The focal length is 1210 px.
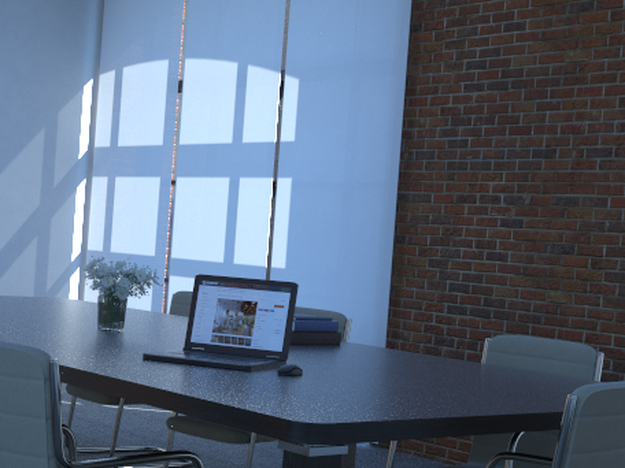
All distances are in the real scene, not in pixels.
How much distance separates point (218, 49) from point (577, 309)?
12.5 ft

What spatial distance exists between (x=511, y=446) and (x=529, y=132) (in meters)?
3.01

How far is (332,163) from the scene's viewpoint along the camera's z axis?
26.3 ft

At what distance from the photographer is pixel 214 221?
8987 millimetres

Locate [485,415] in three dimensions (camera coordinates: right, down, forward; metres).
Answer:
(0.45, 0.47, 3.10)

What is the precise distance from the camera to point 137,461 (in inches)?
123

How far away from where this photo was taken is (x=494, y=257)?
695 centimetres

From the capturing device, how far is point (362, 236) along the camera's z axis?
7.72 m

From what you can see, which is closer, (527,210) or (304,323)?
(304,323)

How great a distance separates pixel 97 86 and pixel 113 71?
0.35 meters

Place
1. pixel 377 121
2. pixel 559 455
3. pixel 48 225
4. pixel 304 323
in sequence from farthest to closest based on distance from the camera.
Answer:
pixel 48 225
pixel 377 121
pixel 304 323
pixel 559 455

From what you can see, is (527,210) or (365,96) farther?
(365,96)

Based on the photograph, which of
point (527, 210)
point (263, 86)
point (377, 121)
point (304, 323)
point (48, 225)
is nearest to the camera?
point (304, 323)

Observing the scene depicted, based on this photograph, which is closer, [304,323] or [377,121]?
[304,323]

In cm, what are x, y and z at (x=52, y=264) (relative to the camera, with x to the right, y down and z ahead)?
(-217, 26, 1031)

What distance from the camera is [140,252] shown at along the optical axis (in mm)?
9748

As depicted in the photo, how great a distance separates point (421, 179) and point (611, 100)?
1.46 meters

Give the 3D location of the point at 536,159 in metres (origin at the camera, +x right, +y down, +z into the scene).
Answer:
(1.25, -0.42, 6.76)

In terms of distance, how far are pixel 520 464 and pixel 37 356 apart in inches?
92.9

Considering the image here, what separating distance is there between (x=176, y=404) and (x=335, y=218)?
4865 millimetres

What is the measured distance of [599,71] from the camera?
6462mm

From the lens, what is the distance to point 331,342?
5100 mm

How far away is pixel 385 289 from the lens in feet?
24.7
